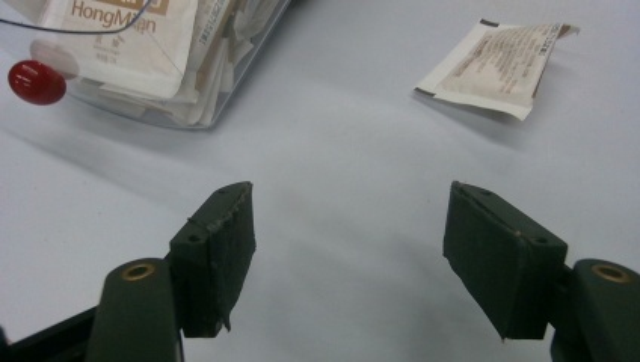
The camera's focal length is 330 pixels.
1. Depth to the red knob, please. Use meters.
0.126 metres
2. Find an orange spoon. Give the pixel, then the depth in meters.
no orange spoon in view
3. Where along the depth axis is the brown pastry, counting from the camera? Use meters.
brown pastry not visible
